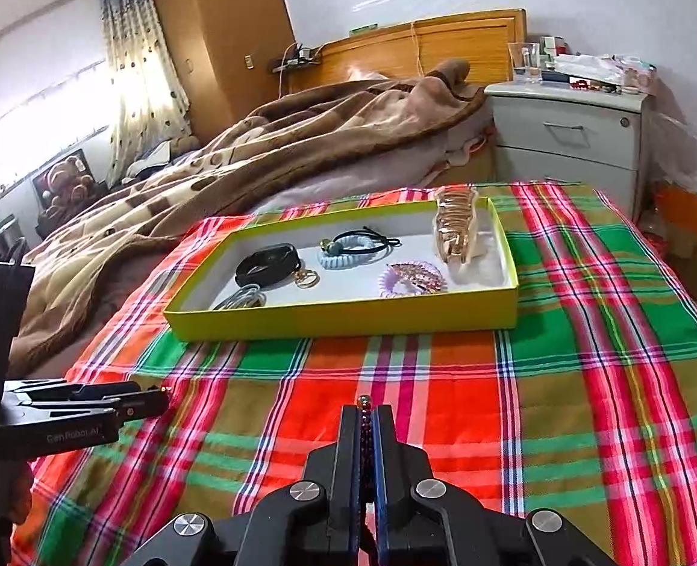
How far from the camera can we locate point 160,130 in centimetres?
230.6

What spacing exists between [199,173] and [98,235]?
390 mm

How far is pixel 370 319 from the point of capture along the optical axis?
24.6 centimetres

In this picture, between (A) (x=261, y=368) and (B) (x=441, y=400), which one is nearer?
(B) (x=441, y=400)

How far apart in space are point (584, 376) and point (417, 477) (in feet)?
0.52

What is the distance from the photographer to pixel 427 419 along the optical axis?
0.19 m

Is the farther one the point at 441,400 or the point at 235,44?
the point at 235,44

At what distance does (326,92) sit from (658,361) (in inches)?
59.83

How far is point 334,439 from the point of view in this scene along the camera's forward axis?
0.630 feet

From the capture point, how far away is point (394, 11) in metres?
1.38

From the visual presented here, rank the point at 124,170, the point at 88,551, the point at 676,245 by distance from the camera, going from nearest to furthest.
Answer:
1. the point at 88,551
2. the point at 676,245
3. the point at 124,170

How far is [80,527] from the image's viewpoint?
0.516 ft

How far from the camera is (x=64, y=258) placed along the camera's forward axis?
0.93m

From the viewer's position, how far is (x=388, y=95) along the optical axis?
1.09 m

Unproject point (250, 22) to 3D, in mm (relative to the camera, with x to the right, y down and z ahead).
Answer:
(-586, -1561, 1748)

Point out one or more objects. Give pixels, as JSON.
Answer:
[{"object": "bead bracelet", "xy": [365, 438]}]

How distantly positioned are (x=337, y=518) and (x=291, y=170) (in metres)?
0.70

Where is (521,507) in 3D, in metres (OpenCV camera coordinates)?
(0.080, 0.101, 0.134)
